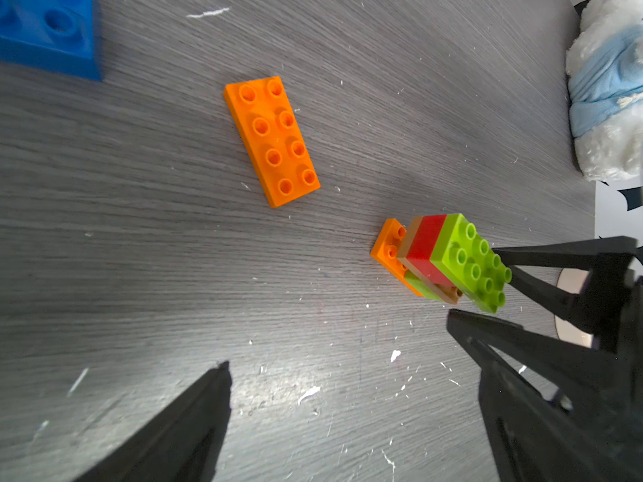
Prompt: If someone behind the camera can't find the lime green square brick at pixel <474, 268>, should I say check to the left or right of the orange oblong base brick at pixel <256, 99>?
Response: Right

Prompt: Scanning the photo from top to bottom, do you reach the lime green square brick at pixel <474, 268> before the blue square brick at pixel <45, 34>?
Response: No

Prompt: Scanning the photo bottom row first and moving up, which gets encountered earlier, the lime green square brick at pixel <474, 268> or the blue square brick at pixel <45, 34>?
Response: The lime green square brick

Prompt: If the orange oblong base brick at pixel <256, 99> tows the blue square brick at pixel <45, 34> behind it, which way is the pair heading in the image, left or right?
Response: Right

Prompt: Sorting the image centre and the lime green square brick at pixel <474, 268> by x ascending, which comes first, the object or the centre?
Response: The centre

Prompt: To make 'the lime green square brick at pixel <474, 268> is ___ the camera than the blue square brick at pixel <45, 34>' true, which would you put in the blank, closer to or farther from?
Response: Farther from

